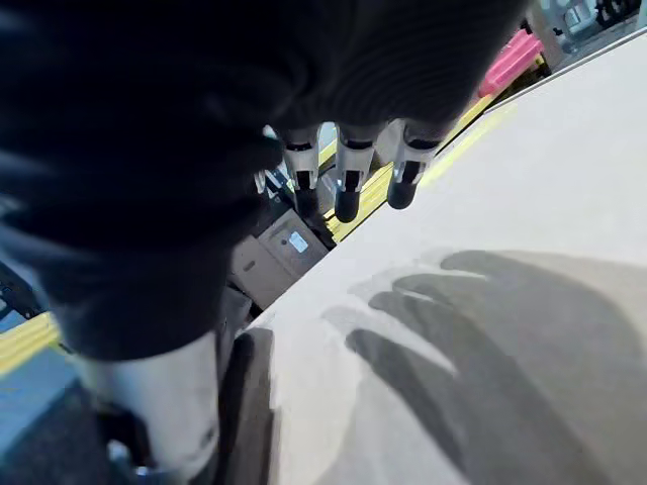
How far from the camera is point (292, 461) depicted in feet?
0.307

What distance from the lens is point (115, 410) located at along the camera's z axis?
6.9 cm

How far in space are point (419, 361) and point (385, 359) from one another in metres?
0.014

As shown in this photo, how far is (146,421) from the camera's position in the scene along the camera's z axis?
2.67 inches

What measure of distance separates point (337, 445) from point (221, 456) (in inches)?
1.88

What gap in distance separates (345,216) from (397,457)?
0.411 ft

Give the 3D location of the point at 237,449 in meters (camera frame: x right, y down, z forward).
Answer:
(-0.026, 0.069, 0.115)

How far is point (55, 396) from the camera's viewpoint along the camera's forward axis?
0.067m

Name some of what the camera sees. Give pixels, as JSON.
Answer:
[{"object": "carton", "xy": [505, 263]}]

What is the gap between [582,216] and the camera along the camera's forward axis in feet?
0.337

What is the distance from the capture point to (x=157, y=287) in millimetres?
55

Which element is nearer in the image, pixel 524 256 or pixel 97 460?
pixel 97 460

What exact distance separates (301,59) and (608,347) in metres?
0.084

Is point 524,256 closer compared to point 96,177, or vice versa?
point 96,177

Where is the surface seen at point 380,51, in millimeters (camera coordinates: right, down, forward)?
(15, -44, 67)

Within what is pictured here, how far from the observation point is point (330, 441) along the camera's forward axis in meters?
0.093

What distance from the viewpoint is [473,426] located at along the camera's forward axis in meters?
0.070

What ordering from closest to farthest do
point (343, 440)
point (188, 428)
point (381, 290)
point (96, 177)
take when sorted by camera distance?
point (96, 177) < point (188, 428) < point (343, 440) < point (381, 290)
